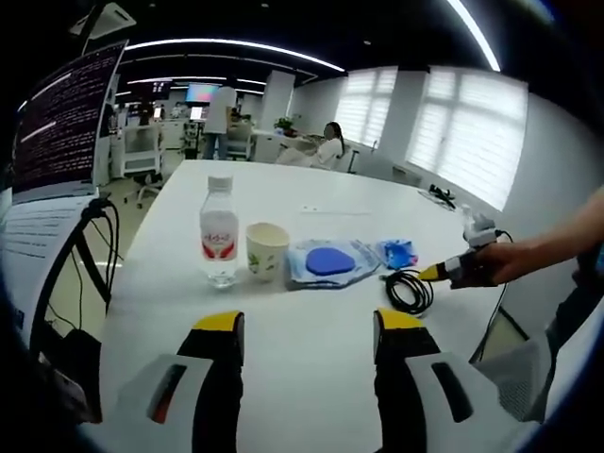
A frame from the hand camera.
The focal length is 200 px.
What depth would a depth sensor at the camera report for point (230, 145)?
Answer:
280.7 cm
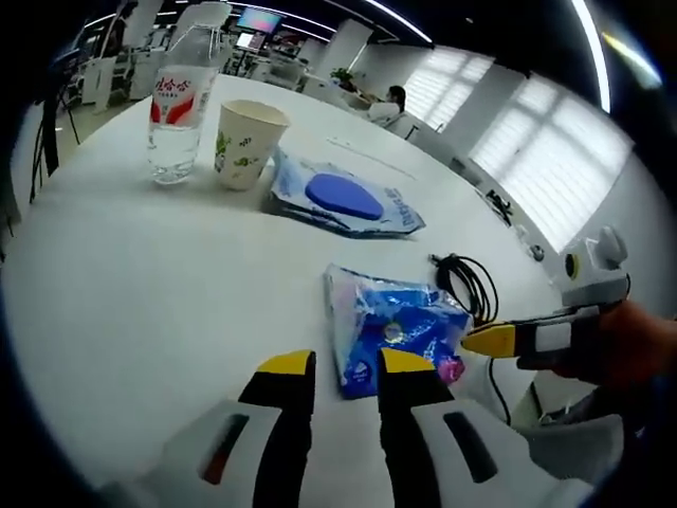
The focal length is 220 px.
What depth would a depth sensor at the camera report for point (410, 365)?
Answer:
8.5 cm
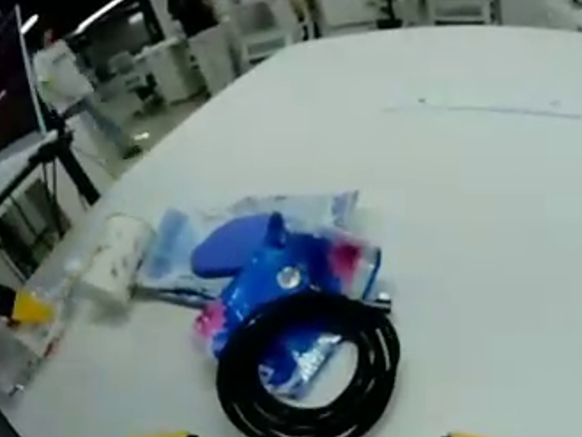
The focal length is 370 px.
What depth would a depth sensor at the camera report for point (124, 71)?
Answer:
394.4 cm
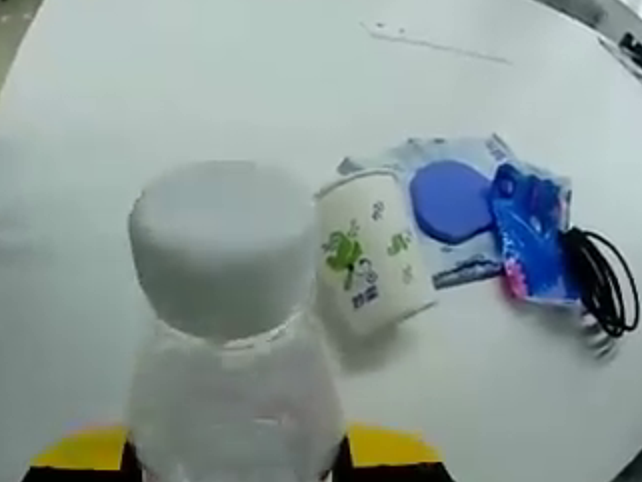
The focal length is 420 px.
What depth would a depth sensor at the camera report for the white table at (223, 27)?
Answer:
45.2 cm
